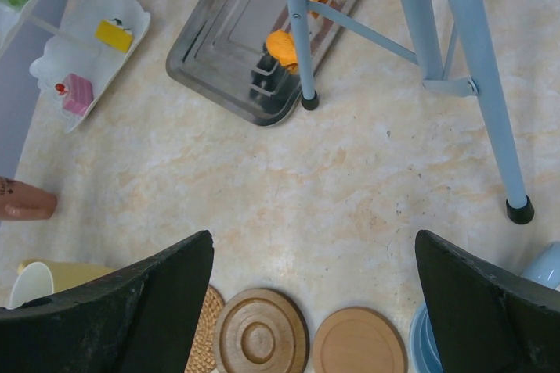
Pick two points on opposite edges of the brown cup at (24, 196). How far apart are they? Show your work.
Real span: about 5.7 cm
Opposite edges: (23, 219), (25, 183)
Span in the image = sqrt((25 - 23)^2 + (219 - 183)^2) = 36 px
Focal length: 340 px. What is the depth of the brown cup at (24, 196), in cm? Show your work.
Distance = focal length * real span / span in the image = 340 * 5.7 / 36 = 53.8 cm
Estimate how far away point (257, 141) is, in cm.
42.1
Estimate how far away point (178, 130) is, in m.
0.485
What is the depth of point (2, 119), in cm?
66.8
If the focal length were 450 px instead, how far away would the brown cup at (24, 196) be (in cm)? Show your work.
Distance = focal length * real span / span in the image = 450 * 5.7 / 36 = 71.2 cm
